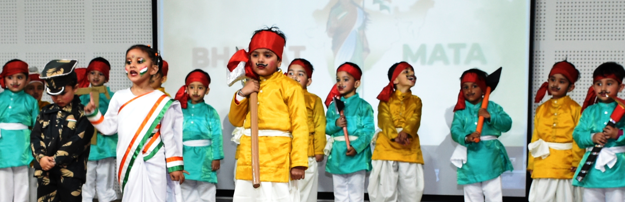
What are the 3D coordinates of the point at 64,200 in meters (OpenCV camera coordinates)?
(-1.51, 0.61, 5.15)

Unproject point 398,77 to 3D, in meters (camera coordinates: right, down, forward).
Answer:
(0.69, -0.19, 6.99)

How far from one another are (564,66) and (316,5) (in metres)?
2.70

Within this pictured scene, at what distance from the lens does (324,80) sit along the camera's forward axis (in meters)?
8.35

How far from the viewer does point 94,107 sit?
4.94 meters

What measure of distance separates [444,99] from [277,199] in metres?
3.89

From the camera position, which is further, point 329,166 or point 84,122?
point 329,166

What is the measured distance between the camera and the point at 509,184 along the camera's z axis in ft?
26.7

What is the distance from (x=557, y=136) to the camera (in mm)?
6348

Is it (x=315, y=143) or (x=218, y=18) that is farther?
(x=218, y=18)

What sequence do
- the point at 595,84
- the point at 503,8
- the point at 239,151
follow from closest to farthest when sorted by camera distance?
the point at 239,151, the point at 595,84, the point at 503,8

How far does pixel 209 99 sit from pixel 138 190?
12.3ft

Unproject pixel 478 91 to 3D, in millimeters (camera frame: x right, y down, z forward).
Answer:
(1290, -69, 6821)

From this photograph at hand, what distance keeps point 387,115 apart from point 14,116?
306cm

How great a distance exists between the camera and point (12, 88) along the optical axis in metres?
6.90

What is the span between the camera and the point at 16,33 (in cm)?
895

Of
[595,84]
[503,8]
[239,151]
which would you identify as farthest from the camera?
[503,8]

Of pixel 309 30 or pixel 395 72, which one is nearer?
pixel 395 72

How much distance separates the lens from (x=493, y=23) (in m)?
8.08

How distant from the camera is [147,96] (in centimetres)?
489

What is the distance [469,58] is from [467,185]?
1717 millimetres

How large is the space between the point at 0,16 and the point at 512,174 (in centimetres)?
549

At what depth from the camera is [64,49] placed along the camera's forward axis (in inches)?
349
